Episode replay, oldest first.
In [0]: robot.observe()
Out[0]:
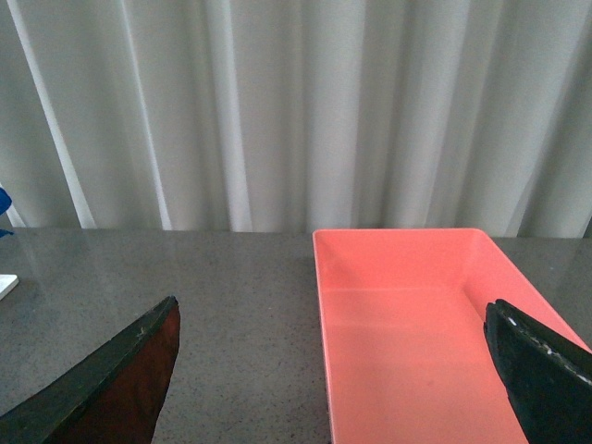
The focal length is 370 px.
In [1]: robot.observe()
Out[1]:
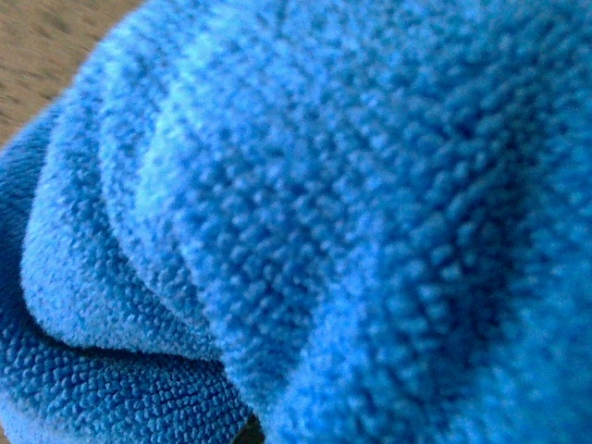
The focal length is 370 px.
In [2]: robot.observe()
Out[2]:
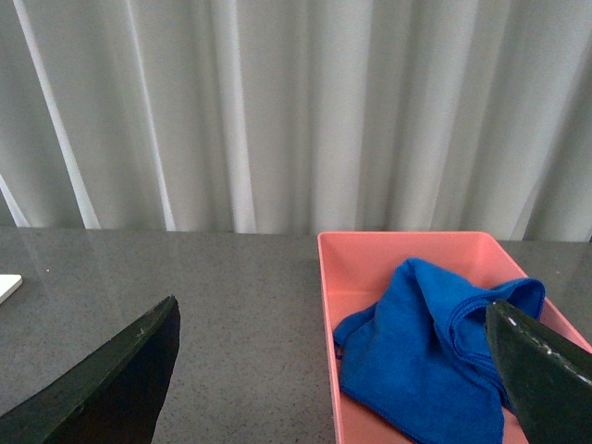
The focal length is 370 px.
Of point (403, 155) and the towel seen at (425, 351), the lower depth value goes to the towel seen at (425, 351).
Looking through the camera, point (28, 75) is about 23.7 inches away.
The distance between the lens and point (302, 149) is 26.1 inches.
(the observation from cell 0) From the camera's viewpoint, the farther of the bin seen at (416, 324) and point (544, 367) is the bin seen at (416, 324).
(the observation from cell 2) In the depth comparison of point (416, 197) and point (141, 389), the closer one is point (141, 389).
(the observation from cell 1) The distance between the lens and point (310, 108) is 2.2 inches.
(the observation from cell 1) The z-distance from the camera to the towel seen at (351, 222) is 2.2 inches.
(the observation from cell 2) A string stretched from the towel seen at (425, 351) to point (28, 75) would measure 28.7 inches.
